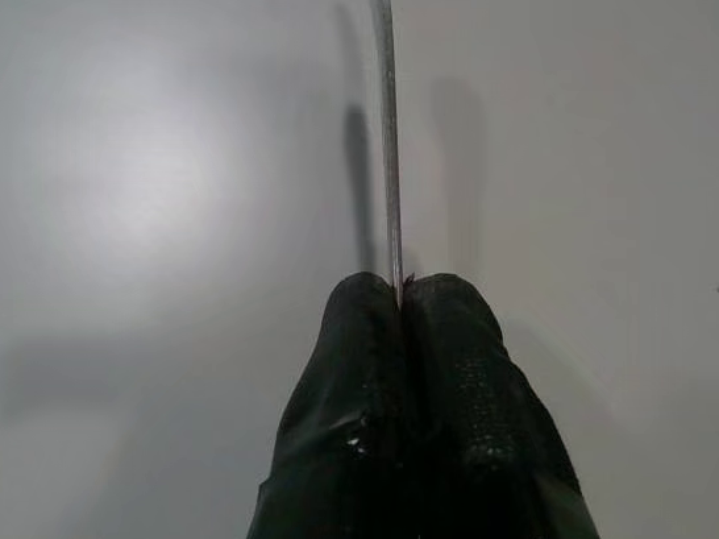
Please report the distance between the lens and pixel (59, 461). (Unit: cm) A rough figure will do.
10
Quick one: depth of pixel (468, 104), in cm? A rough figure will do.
14
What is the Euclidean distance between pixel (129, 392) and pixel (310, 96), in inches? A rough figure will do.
3
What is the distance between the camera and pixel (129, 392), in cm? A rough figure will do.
10
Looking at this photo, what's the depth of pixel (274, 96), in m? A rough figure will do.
0.13
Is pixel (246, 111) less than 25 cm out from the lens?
Yes
